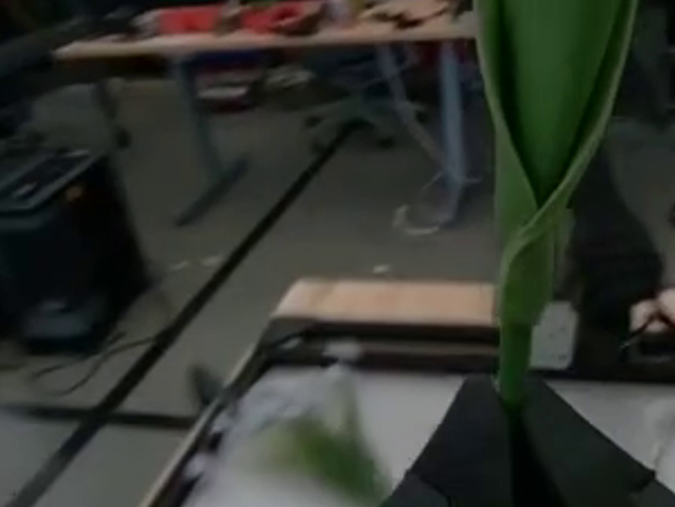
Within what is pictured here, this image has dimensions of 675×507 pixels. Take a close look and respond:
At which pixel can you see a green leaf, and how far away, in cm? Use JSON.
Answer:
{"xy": [557, 41], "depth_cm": 7.8}

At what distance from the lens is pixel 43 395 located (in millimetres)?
2443

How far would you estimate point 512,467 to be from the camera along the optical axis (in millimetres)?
78

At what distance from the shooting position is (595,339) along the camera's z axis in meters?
0.723

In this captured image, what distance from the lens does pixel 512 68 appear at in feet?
0.265

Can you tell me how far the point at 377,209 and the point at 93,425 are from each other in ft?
4.913

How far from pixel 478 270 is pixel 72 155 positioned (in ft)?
4.956

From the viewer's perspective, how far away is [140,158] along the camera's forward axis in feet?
14.052

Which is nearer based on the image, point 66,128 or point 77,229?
point 77,229

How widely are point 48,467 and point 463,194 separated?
1.940m

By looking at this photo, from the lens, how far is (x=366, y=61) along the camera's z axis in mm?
3941

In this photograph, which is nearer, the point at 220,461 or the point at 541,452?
the point at 541,452

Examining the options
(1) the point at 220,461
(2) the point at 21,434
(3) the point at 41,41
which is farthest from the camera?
(3) the point at 41,41

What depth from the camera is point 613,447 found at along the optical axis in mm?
77

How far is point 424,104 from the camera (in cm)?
353.6

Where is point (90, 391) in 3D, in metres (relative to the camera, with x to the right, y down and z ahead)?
(-0.766, 0.441, 2.418)

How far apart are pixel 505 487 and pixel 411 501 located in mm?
10

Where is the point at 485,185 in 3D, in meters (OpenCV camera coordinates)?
(0.682, -0.310, 3.275)
